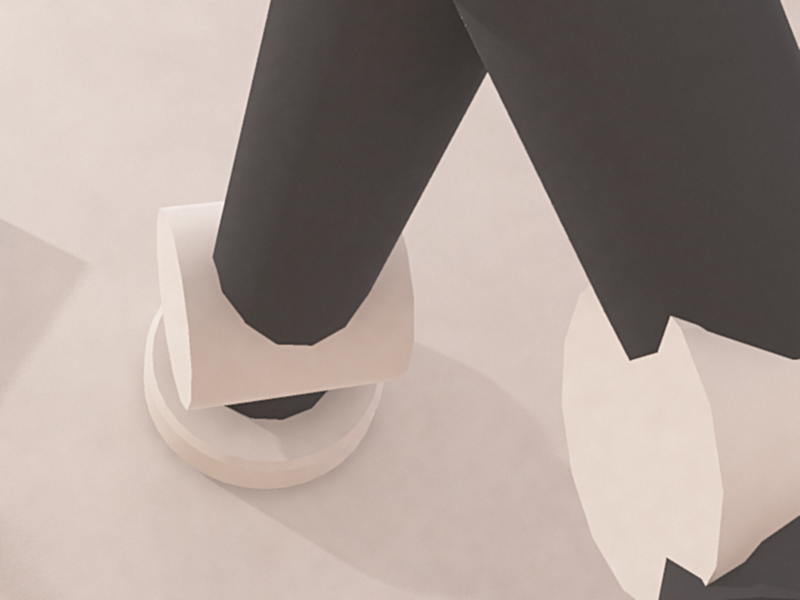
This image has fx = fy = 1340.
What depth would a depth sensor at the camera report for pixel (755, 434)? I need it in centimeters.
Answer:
36.4 cm
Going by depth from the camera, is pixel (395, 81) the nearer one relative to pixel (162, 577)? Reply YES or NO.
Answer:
YES
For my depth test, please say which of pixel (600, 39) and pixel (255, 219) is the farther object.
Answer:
pixel (255, 219)
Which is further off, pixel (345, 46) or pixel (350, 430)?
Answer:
pixel (350, 430)
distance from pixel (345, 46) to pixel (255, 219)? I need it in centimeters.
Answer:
15.4 cm
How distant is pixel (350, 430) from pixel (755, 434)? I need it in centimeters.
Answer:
41.8 cm
